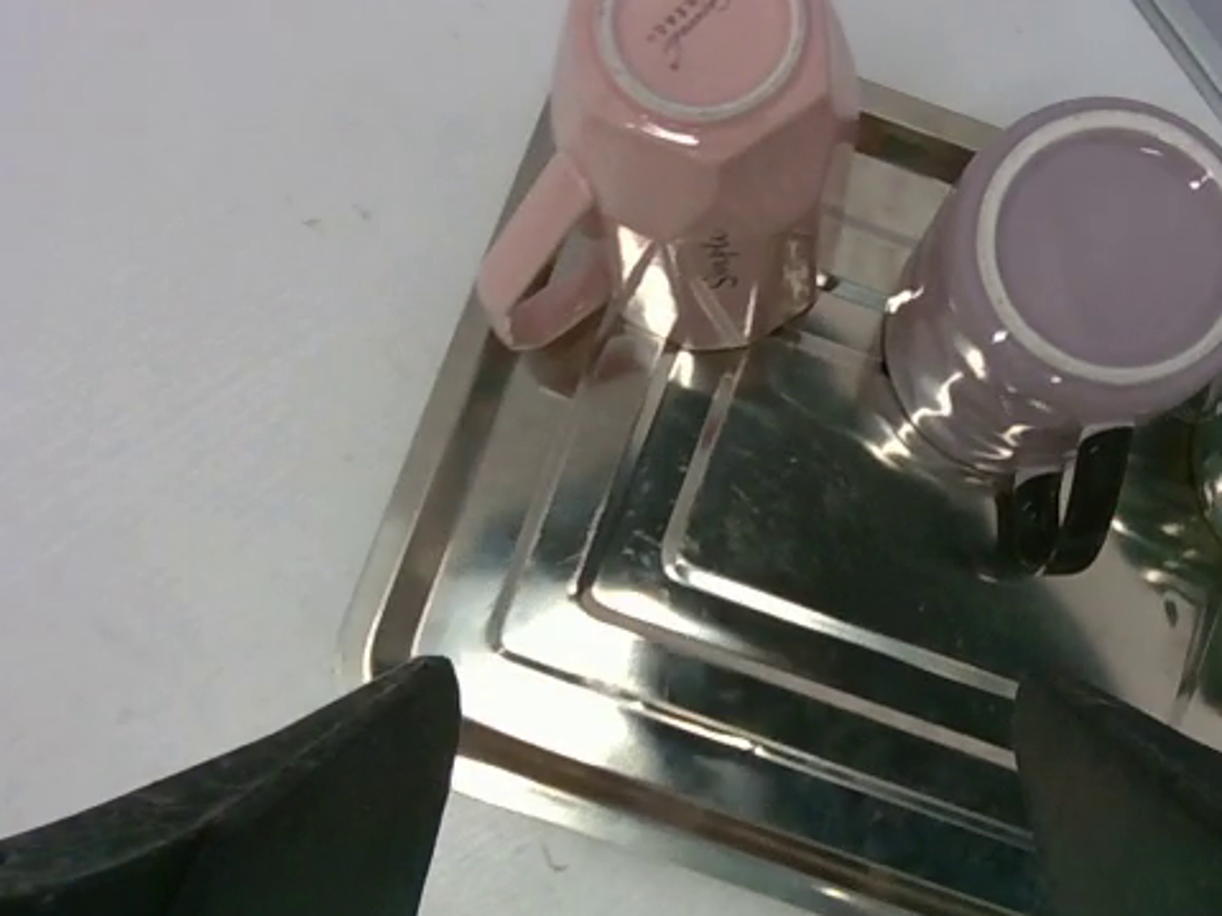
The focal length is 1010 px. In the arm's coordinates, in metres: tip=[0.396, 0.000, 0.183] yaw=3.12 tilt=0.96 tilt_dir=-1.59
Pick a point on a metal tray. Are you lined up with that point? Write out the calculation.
Metal tray: pixel (718, 605)
Where the gripper would land if lowered vertically: (742, 668)
Error right in the picture ≈ -0.008 m
Error up in the picture ≈ 0.021 m
Picture right, in the arm's axes = (cos(yaw), sin(yaw)) = (cos(3.12), sin(3.12)) = (-1.000, 0.022)
Picture up, in the arm's axes = (-sin(yaw), cos(yaw)) = (-0.022, -1.000)
Move = error right · picture right + error up · picture up = -0.008 · (-1.000, 0.022) + 0.021 · (-0.022, -1.000) = (0.008, -0.021) m
Target = tip + move = (0.396, 0.000) + (0.008, -0.021) = (0.404, -0.021) m
Length of the move = √(0.008² + (-0.021)²) = 0.022 m
Lined up (within 0.02 m)? 0.022 ≥ 0.02, so no
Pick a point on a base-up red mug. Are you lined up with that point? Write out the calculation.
Base-up red mug: pixel (705, 77)
Where the gripper would land if lowered vertically: (742, 668)
Error right in the picture ≈ -0.009 m
Error up in the picture ≈ 0.134 m
Picture right, in the arm's axes = (cos(yaw), sin(yaw)) = (cos(3.12), sin(3.12)) = (-1.000, 0.022)
Picture up, in the arm's axes = (-sin(yaw), cos(yaw)) = (-0.022, -1.000)
Move = error right · picture right + error up · picture up = -0.009 · (-1.000, 0.022) + 0.134 · (-0.022, -1.000) = (0.006, -0.134) m
Target = tip + move = (0.396, 0.000) + (0.006, -0.134) = (0.402, -0.134) m
Length of the move = √(0.006² + (-0.134)²) = 0.134 m
Lined up (within 0.02 m)? 0.134 ≥ 0.02, so no
